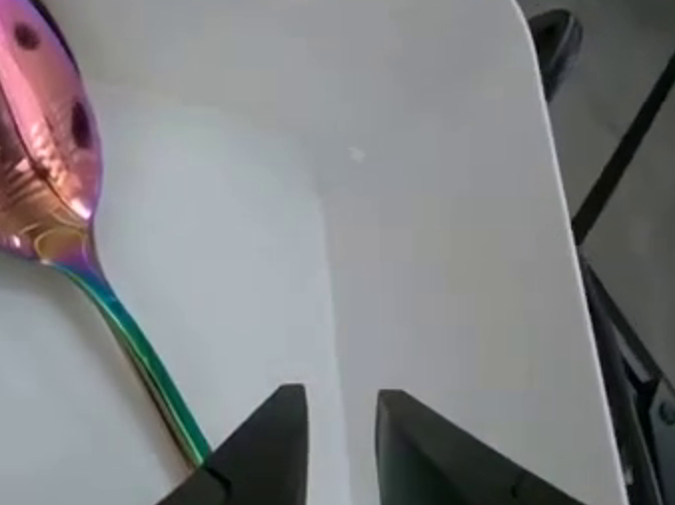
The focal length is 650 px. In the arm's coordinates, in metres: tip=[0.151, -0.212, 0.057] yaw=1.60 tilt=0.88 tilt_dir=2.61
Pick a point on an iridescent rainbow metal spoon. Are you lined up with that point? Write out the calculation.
Iridescent rainbow metal spoon: pixel (6, 110)
Spot straight below the gripper: (179, 454)
Gap right in the image: about -0.055 m
Gap up in the image: about 0.061 m
Image right, in the arm's axes = (cos(yaw), sin(yaw)) = (cos(1.60), sin(1.60)) = (-0.029, 1.000)
Image up, in the arm's axes = (-sin(yaw), cos(yaw)) = (-1.000, -0.029)
Move = gap right * image right + gap up * image up = -0.055 * (-0.029, 1.000) + 0.061 * (-1.000, -0.029) = (-0.059, -0.057) m
Goal = tip + move = (0.151, -0.212) + (-0.059, -0.057) = (0.092, -0.269) m
Distance to move = sqrt((-0.059)^2 + (-0.057)^2) = 0.082 m
Lined up (within 0.02 m)? 0.082 >= 0.02, so no
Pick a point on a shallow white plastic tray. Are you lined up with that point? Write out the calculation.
Shallow white plastic tray: pixel (444, 204)
Spot straight below the gripper: (179, 454)
Gap right in the image: about 0.045 m
Gap up in the image: about 0.060 m
Image right, in the arm's axes = (cos(yaw), sin(yaw)) = (cos(1.60), sin(1.60)) = (-0.029, 1.000)
Image up, in the arm's axes = (-sin(yaw), cos(yaw)) = (-1.000, -0.029)
Move = gap right * image right + gap up * image up = 0.045 * (-0.029, 1.000) + 0.060 * (-1.000, -0.029) = (-0.061, 0.043) m
Goal = tip + move = (0.151, -0.212) + (-0.061, 0.043) = (0.090, -0.169) m
Distance to move = sqrt((-0.061)^2 + 0.043^2) = 0.075 m
Lined up (within 0.02 m)? 0.075 >= 0.02, so no
